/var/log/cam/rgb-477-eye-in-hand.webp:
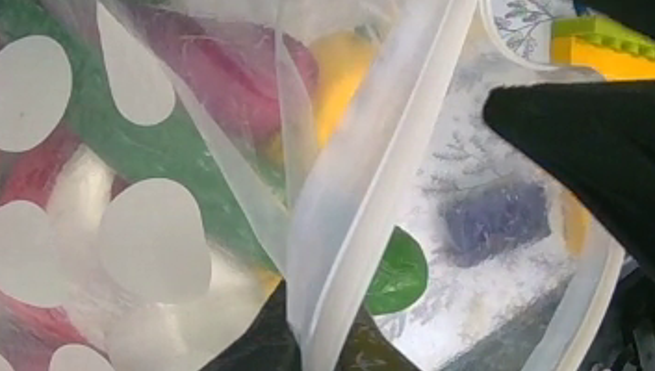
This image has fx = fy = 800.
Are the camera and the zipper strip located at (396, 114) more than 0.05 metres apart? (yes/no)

yes

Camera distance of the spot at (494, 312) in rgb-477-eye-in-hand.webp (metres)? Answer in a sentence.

Looking through the camera, the spot at (494, 312) in rgb-477-eye-in-hand.webp is about 0.451 metres away.

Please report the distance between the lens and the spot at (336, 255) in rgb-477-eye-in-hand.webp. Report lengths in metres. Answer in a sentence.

Seen from the camera, the spot at (336, 255) in rgb-477-eye-in-hand.webp lies at a depth of 0.114 metres.

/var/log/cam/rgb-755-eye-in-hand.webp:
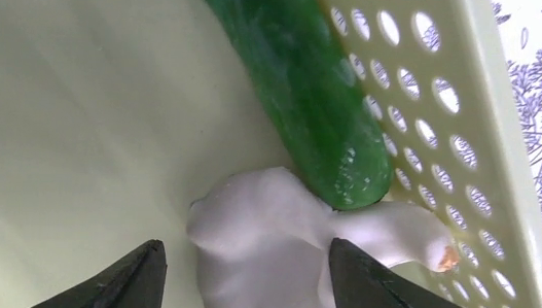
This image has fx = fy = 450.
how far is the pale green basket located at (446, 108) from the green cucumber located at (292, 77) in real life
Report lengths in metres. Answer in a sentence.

The vector from the green cucumber located at (292, 77) to the pale green basket located at (446, 108) has a length of 0.049 metres.

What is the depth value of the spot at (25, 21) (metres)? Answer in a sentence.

The distance from the camera to the spot at (25, 21) comes out to 0.140 metres.

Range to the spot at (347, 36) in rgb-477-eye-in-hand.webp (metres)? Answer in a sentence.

Looking through the camera, the spot at (347, 36) in rgb-477-eye-in-hand.webp is about 0.138 metres away.

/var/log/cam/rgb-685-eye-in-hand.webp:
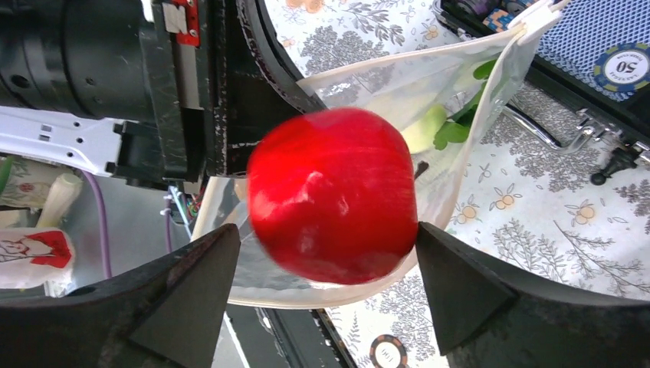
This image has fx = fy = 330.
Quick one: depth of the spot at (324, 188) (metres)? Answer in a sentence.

From the viewpoint of this photo, the spot at (324, 188) is 0.118 metres away.

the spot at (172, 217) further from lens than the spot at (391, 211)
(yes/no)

yes

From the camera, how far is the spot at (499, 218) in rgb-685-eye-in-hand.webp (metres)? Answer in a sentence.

The spot at (499, 218) in rgb-685-eye-in-hand.webp sits 0.314 metres from the camera.

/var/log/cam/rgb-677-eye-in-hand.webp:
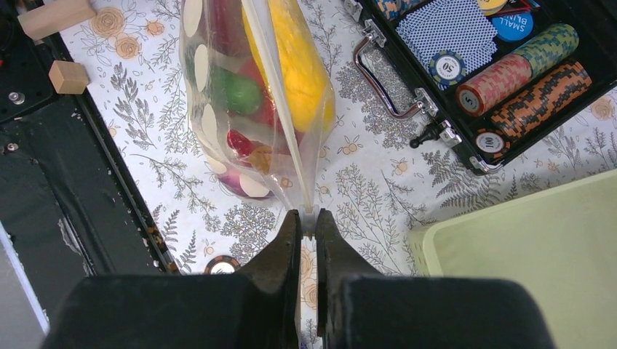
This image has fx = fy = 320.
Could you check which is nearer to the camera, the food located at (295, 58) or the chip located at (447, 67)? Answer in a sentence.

When the food located at (295, 58) and the chip located at (447, 67) are compared by distance to the camera, the closer is the food.

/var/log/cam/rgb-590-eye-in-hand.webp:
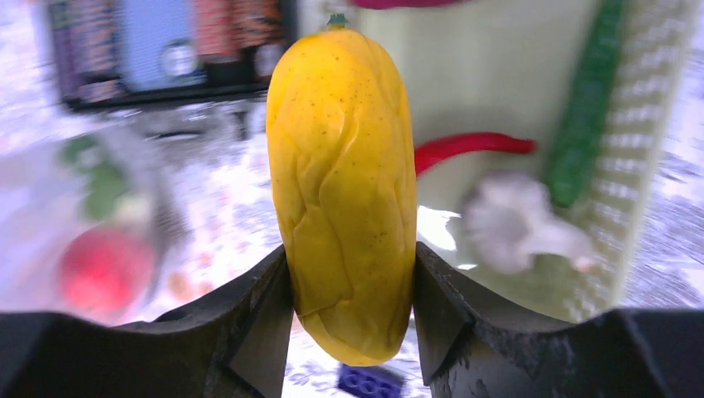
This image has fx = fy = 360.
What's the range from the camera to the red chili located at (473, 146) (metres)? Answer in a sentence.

Relative to the camera, the red chili located at (473, 146) sits at a depth of 0.271 metres.

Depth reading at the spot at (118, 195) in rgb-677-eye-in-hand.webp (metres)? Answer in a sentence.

The spot at (118, 195) in rgb-677-eye-in-hand.webp is at a depth of 0.342 metres.

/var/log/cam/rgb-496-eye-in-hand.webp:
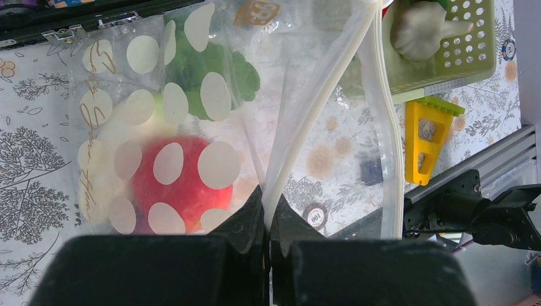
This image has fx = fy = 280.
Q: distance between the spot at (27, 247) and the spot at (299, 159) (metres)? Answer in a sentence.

The actual distance between the spot at (27, 247) and the spot at (299, 159) is close to 0.294 metres.

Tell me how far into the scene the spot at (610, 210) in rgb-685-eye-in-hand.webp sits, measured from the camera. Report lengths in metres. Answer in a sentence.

From where the picture was taken, the spot at (610, 210) in rgb-685-eye-in-hand.webp is about 0.274 metres away.

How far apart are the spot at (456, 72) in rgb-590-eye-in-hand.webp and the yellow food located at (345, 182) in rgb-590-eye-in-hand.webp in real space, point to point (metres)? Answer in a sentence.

The distance of the spot at (456, 72) in rgb-590-eye-in-hand.webp from the yellow food located at (345, 182) in rgb-590-eye-in-hand.webp is about 0.225 metres.

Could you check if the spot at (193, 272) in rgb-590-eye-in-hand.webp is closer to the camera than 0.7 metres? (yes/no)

yes

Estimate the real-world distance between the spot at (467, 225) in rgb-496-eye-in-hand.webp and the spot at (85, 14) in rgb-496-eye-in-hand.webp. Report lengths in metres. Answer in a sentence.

distance from the spot at (467, 225) in rgb-496-eye-in-hand.webp to the spot at (85, 14) in rgb-496-eye-in-hand.webp is roughly 0.536 metres

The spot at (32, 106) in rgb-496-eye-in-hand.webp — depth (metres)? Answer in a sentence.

Seen from the camera, the spot at (32, 106) in rgb-496-eye-in-hand.webp lies at a depth of 0.241 metres.

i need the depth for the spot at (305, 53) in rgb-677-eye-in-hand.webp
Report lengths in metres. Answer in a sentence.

The spot at (305, 53) in rgb-677-eye-in-hand.webp sits 0.243 metres from the camera.

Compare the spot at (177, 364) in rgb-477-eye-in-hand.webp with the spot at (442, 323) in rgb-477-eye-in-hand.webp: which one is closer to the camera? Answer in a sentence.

Of the spot at (177, 364) in rgb-477-eye-in-hand.webp and the spot at (442, 323) in rgb-477-eye-in-hand.webp, the lower depth value goes to the spot at (177, 364) in rgb-477-eye-in-hand.webp.

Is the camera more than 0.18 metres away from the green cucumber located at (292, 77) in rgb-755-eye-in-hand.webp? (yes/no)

no

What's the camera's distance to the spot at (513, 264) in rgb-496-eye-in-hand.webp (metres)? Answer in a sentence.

The distance between the lens and the spot at (513, 264) in rgb-496-eye-in-hand.webp is 0.606 metres.

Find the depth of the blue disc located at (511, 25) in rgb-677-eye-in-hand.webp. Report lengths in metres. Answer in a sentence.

The blue disc located at (511, 25) in rgb-677-eye-in-hand.webp is at a depth of 0.373 metres.

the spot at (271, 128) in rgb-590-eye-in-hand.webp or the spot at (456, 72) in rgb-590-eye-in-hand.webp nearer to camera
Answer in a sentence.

From the camera's viewpoint, the closer of the spot at (271, 128) in rgb-590-eye-in-hand.webp and the spot at (456, 72) in rgb-590-eye-in-hand.webp is the spot at (271, 128) in rgb-590-eye-in-hand.webp.

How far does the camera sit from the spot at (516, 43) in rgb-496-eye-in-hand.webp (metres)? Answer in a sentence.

In camera coordinates, the spot at (516, 43) in rgb-496-eye-in-hand.webp has a depth of 0.531 metres.

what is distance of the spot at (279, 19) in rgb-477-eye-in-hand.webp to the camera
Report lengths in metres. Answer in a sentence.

The spot at (279, 19) in rgb-477-eye-in-hand.webp sits 0.144 metres from the camera.

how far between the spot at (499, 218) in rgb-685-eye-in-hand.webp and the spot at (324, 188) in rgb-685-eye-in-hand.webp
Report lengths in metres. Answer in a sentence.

The actual distance between the spot at (499, 218) in rgb-685-eye-in-hand.webp and the spot at (324, 188) in rgb-685-eye-in-hand.webp is close to 0.257 metres.

